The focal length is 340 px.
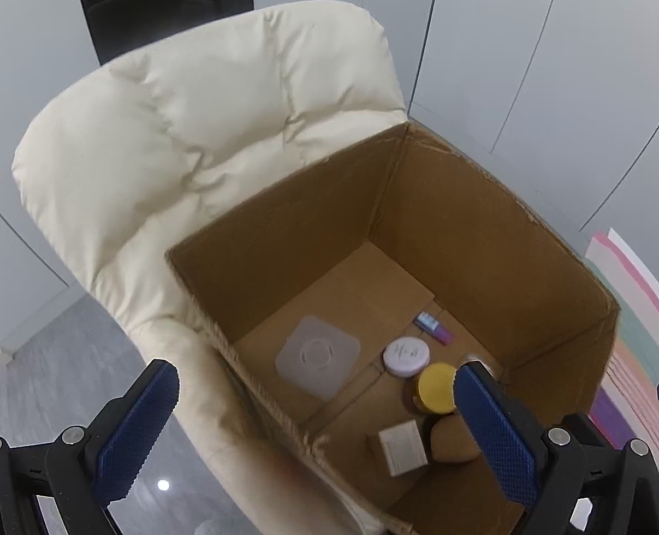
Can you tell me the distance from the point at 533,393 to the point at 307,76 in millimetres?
465

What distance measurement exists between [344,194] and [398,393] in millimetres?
243

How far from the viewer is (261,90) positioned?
1.193 ft

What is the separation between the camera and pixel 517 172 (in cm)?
112.9

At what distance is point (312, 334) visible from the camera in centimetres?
38.8

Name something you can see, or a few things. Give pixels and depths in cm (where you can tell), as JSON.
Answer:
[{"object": "white round tin", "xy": [406, 356], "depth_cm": 38.7}, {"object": "open cardboard box", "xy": [454, 206], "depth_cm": 34.3}, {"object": "blue-and-purple tube", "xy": [433, 326], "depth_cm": 41.6}, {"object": "clear square lid", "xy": [318, 356]}, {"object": "white card box", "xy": [402, 446], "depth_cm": 30.5}, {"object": "striped pastel mat", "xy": [645, 364]}]

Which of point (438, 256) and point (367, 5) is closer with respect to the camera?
point (438, 256)

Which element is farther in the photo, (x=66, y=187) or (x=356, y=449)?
(x=356, y=449)

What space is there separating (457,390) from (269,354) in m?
0.318

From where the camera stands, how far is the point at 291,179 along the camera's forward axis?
0.257 meters

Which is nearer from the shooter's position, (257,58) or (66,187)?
(66,187)

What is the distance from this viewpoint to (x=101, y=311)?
2.765ft

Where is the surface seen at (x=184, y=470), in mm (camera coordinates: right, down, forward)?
(-347, 496, 651)

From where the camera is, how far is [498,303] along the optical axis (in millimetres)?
369

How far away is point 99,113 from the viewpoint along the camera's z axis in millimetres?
245

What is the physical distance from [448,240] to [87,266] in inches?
15.45

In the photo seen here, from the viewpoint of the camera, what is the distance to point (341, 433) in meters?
0.353

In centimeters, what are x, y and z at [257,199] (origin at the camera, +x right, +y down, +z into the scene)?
(-5.4, -5.1, 24.4)
